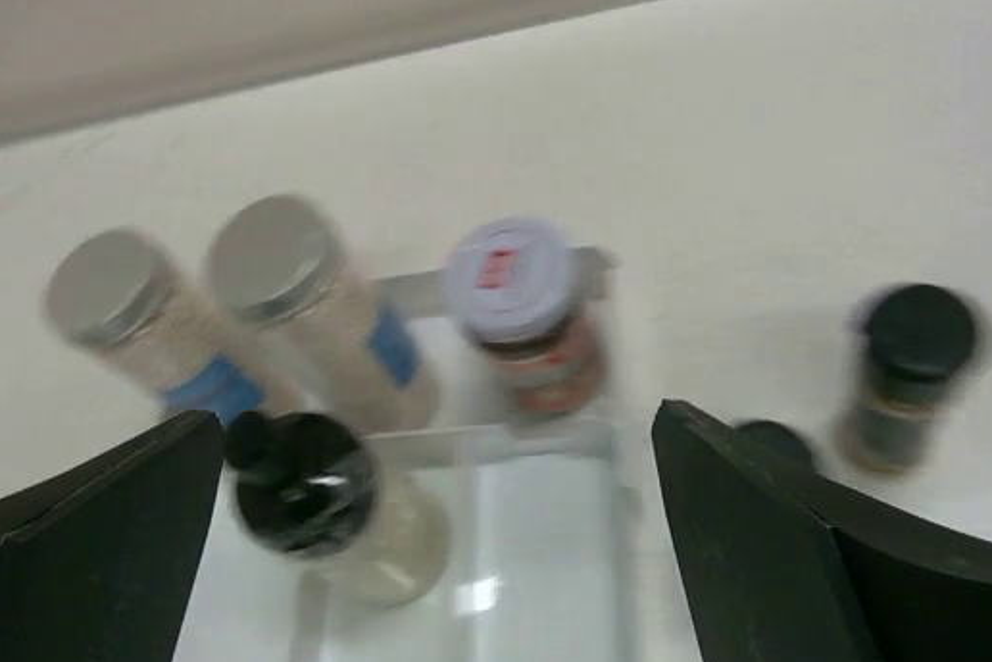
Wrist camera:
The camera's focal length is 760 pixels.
Operator: What's the grasp width for the small dark bottle at (921, 331)?
1) 16 millimetres
2) 32 millimetres
3) 8 millimetres
Robot: 2
